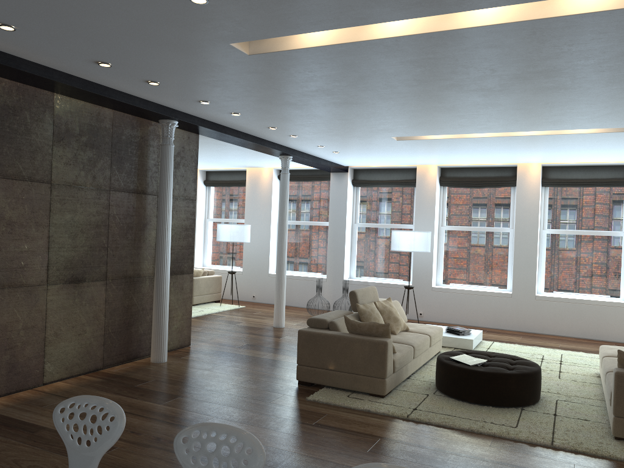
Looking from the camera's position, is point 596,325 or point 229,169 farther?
point 229,169

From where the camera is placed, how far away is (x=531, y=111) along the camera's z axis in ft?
18.6

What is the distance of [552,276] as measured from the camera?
32.0 feet

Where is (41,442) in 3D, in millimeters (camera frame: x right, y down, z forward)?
(-1997, 1539, 3984)

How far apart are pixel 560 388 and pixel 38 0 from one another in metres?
6.04

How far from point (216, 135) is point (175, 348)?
115 inches

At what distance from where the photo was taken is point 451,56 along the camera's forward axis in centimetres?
407

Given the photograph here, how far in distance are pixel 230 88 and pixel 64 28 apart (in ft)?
5.69

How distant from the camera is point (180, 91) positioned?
5.44 m

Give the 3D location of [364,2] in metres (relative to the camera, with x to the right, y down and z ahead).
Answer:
(0.31, -1.36, 3.18)

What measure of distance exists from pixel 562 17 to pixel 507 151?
5.26m

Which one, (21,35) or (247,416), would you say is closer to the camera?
(21,35)

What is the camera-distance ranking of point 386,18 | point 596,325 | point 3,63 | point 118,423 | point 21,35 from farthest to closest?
point 596,325, point 3,63, point 21,35, point 386,18, point 118,423

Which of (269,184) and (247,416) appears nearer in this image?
(247,416)

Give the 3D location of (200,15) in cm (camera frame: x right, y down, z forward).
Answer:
(-72, -141, 348)

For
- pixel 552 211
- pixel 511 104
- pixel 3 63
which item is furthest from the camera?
pixel 552 211

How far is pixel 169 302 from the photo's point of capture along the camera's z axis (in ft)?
22.9

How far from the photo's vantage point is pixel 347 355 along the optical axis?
18.0ft

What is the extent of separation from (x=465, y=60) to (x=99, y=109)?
153 inches

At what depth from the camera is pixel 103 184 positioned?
5.94 meters

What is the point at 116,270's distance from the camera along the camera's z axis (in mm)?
6159

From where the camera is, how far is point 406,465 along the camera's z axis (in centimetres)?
385

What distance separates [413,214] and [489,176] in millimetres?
1630
